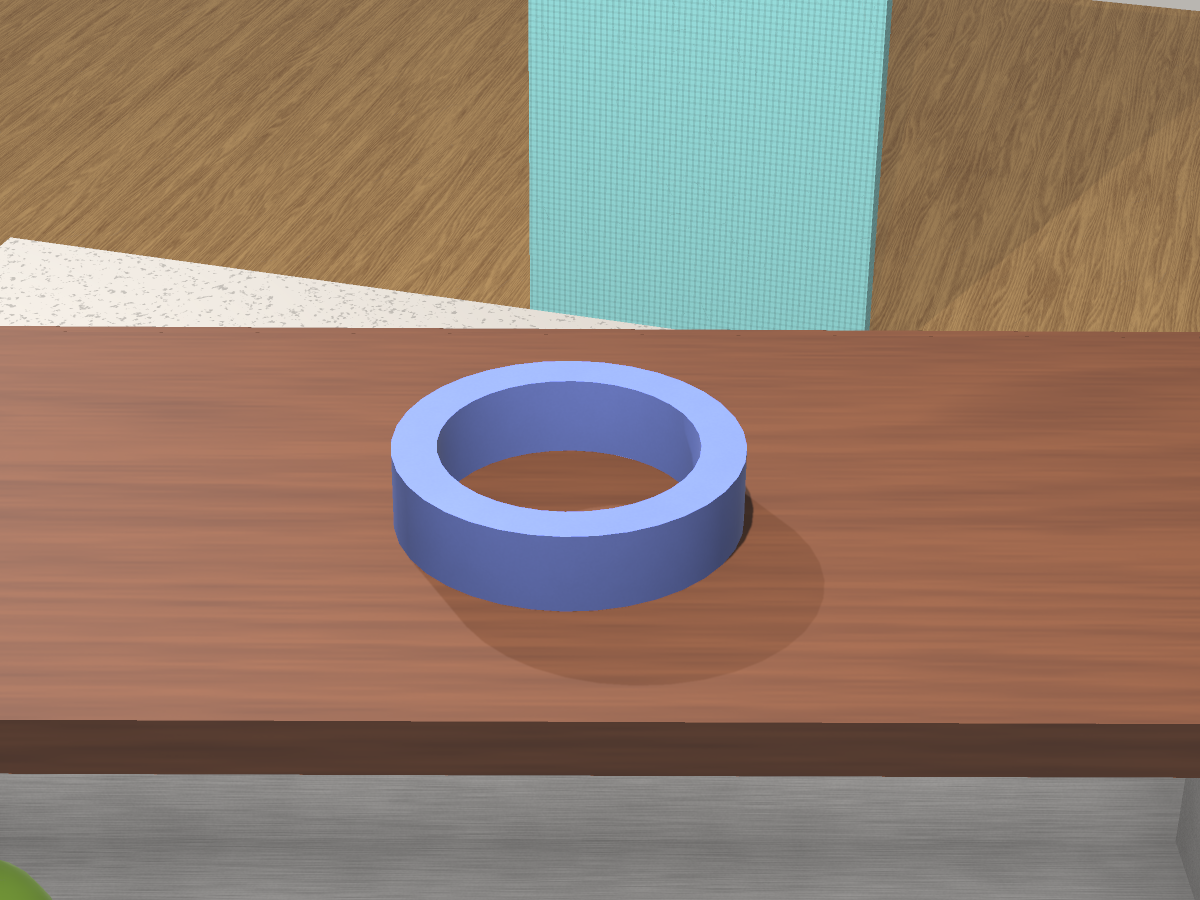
Operator: How far is pixel (553, 837) from me, looking through this camera?
[A] 780 millimeters
[B] 384 millimeters
[C] 189 millimeters
Robot: [A]
Operator: Can you measure pixel (93, 518) to pixel (210, 832)?
[A] 117 millimeters
[B] 72 millimeters
[C] 27 millimeters
[D] 44 millimeters
Robot: [A]
Operator: How far apart, point to point, are pixel (553, 837) and pixel (1071, 188)?
[A] 1323 millimeters
[B] 840 millimeters
[C] 2086 millimeters
[D] 3287 millimeters
Robot: [D]
